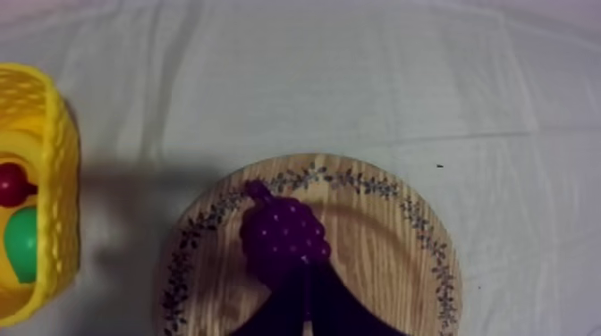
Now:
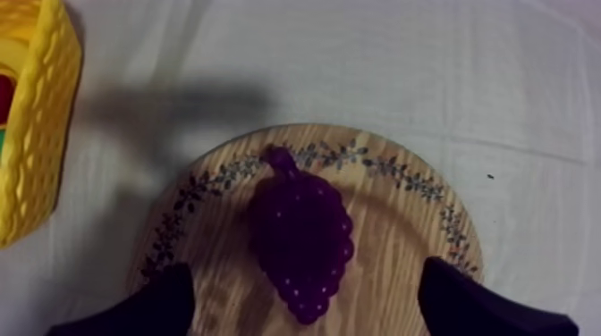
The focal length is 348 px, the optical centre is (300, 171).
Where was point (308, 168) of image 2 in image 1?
[281, 193]
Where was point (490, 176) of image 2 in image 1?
[440, 166]
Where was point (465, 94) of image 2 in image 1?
[402, 102]
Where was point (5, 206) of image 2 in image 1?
[47, 265]
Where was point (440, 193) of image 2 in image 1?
[396, 189]
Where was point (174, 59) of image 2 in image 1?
[156, 127]
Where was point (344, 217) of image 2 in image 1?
[316, 224]
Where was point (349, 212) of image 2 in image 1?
[322, 221]
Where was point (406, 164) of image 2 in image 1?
[361, 173]
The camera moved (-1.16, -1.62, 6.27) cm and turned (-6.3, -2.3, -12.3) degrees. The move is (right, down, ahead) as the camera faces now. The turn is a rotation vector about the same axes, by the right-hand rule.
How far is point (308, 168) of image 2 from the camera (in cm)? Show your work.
In image 1: (281, 193)
Lens distortion: small
Corrected for the turn = (281, 193) rotated by (6.3, 2.3, 12.3) degrees = (295, 152)
Shift in y = 152 - 168 = -16 px
Pixels from centre = 152 - 171 = -19 px
Depth = (focal length · move down - pixels from centre · move ahead) / shift = (348 · (-1.62) - (-19) · 6.27) / (-16) = (-563.76 - (-119.13)) / (-16) = -444.63 / (-16) = 27.8 cm
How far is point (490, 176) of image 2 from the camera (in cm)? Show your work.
In image 1: (440, 166)
Lens distortion: too large to triangulate
Depth ≈ 31.5 cm
